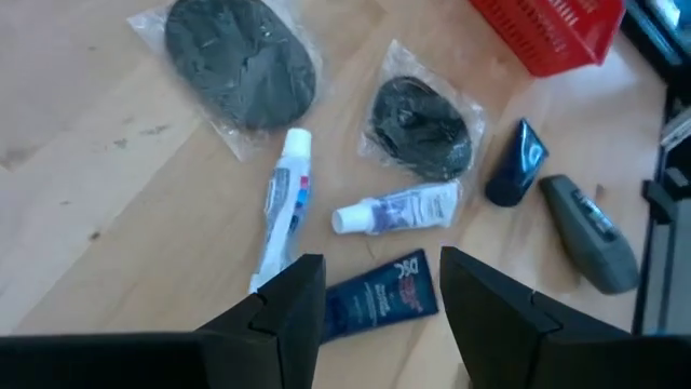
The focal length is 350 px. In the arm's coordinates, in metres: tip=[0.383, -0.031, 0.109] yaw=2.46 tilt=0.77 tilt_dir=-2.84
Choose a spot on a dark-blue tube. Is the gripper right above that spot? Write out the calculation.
Dark-blue tube: pixel (377, 298)
Going straight down, the gripper lands at: (276, 275)
Error right in the image ≈ 0.056 m
Error up in the image ≈ -0.014 m
Image right, in the arm's axes = (cos(yaw), sin(yaw)) = (cos(2.46), sin(2.46)) = (-0.777, 0.630)
Image up, in the arm's axes = (-sin(yaw), cos(yaw)) = (-0.630, -0.777)
Move = error right × image right + error up × image up = 0.056 × (-0.777, 0.630) + (-0.014) × (-0.630, -0.777) = (-0.035, 0.046) m
Target = tip + move = (0.383, -0.031) + (-0.035, 0.046) = (0.348, 0.015) m
Distance to move = √((-0.035)² + 0.046²) = 0.058 m
Lined up (within 0.02 m)? 0.058 ≥ 0.02, so no
